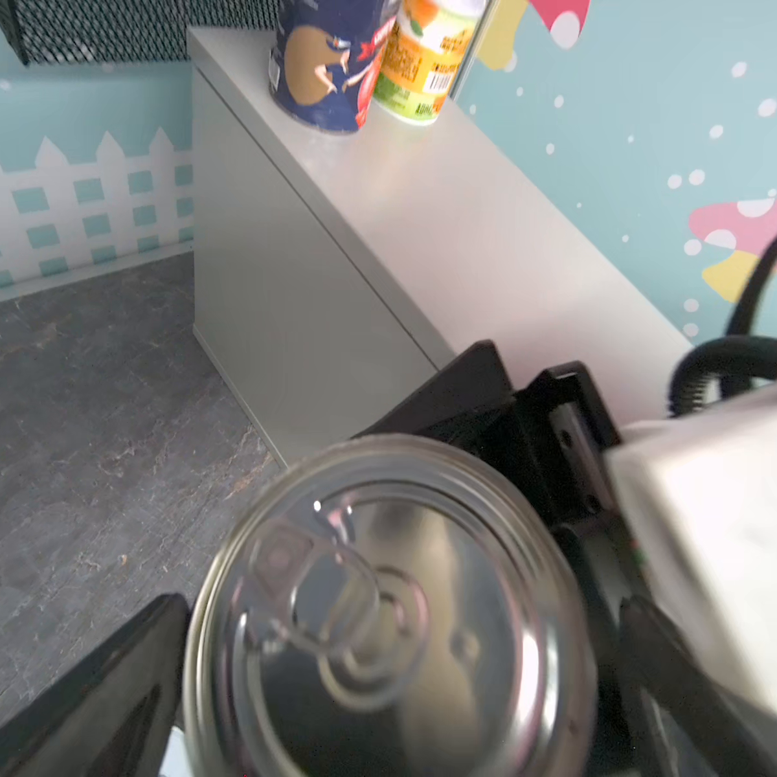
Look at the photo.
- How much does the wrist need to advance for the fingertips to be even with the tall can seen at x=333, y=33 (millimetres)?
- Around 262 mm
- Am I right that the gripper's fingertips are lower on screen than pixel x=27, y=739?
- No
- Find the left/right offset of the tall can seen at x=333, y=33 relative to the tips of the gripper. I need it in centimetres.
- Left 3.6 cm
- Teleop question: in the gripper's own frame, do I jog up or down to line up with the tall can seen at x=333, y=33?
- Up
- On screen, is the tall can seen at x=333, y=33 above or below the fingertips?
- Above
